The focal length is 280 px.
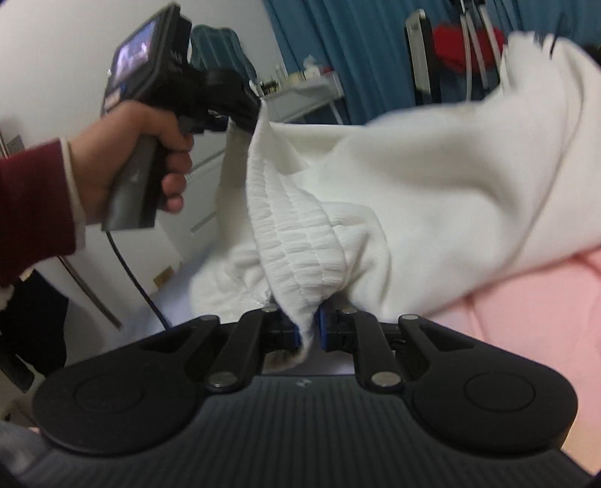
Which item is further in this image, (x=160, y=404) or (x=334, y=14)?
(x=334, y=14)

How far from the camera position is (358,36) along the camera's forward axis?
1352 millimetres

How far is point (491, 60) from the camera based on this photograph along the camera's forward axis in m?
0.928

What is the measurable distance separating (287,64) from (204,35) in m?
0.684

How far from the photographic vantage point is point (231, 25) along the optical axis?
1.333m

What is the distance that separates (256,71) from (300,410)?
72.92 inches

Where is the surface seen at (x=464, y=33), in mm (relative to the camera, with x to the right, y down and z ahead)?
(682, -873, 834)

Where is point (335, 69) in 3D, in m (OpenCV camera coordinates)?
(0.186, -1.077, 1.588)

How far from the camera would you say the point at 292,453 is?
0.124ft

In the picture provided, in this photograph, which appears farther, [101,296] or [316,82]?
[316,82]

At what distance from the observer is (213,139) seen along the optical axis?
1078 mm

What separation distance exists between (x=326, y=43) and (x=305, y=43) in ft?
0.524

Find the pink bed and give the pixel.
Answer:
(544, 300)

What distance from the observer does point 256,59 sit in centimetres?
151.9

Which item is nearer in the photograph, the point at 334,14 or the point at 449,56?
the point at 449,56

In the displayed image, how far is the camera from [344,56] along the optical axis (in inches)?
58.80

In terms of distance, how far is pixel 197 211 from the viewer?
1.092 metres

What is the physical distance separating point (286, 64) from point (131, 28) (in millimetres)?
1111

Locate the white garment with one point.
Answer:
(431, 188)
